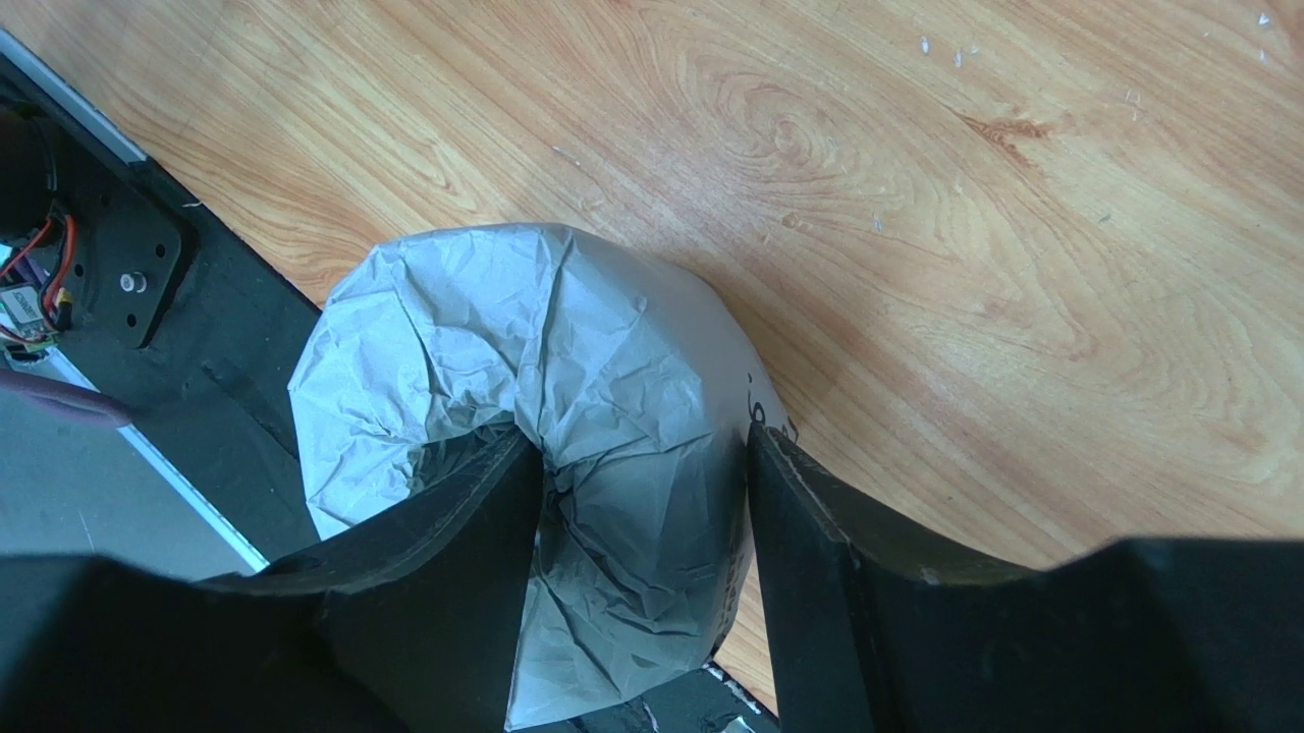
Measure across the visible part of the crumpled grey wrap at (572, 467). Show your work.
Physical span ≈ 11.1 cm
Opposite edges: (374, 247), (724, 636)
Span in pixels = √((724 − 374)² + (636 − 247)²) = 523 px
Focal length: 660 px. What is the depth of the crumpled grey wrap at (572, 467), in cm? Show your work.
Distance from the camera = focal length × physical span / span in pixels = 660 × 11.1 / 523 = 14.0 cm
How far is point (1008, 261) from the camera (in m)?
0.197
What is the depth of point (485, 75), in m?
0.243
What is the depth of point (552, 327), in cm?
12.7
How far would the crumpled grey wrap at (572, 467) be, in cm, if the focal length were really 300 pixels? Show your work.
Distance from the camera = focal length × physical span / span in pixels = 300 × 11.1 / 523 = 6.4 cm
